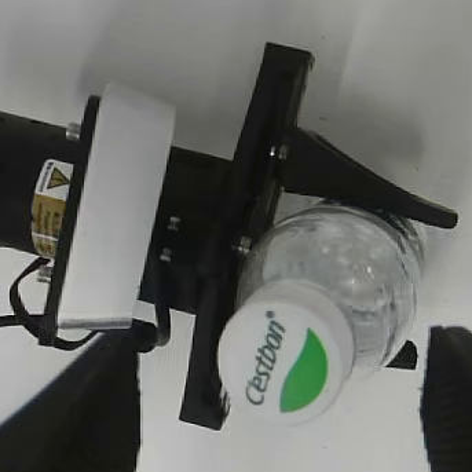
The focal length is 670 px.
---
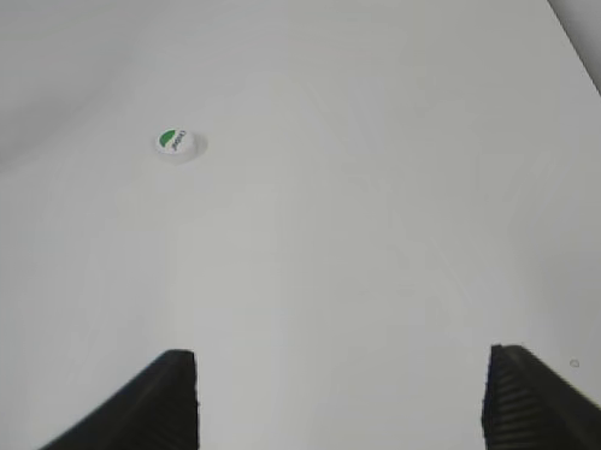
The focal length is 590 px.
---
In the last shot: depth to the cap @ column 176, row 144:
438 millimeters.
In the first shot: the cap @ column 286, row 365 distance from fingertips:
24 millimeters.
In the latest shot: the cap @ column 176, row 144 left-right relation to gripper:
Left.
